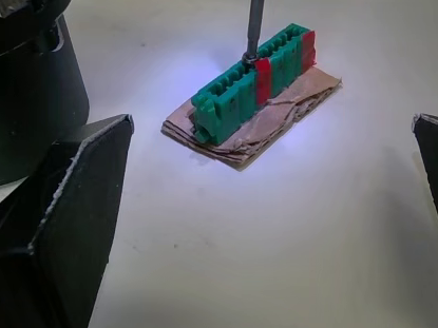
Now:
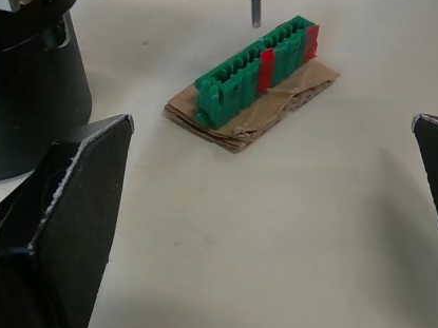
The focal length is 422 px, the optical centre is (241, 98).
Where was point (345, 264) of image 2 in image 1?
[354, 282]
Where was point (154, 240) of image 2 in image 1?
[154, 262]
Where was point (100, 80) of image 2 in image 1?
[96, 91]
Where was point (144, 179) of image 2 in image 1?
[142, 196]
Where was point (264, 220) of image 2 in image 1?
[268, 238]
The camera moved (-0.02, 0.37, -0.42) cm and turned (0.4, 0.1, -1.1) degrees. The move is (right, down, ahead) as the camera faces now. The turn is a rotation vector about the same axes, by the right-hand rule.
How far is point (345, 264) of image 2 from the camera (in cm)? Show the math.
In image 1: (354, 282)
Lens distortion: small
Corrected for the turn = (354, 282) rotated by (-0.4, -0.1, 1.1) degrees = (350, 288)
Shift in y = 288 - 264 = 24 px
Pixels from centre = 288 - 98 = 190 px
Depth = (focal length * move down - pixels from centre * move ahead) / shift = (422 * 0.37 - 190 * (-0.42)) / 24 = (156.14 - (-79.8)) / 24 = 235.94 / 24 = 9.8 cm
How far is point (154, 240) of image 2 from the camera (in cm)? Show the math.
In image 1: (154, 262)
Lens distortion: small
Corrected for the turn = (154, 262) rotated by (-0.4, -0.1, 1.1) degrees = (150, 264)
Shift in y = 264 - 240 = 24 px
Pixels from centre = 264 - 98 = 166 px
Depth = (focal length * move down - pixels from centre * move ahead) / shift = (422 * 0.37 - 166 * (-0.42)) / 24 = (156.14 - (-69.72)) / 24 = 225.86 / 24 = 9.4 cm
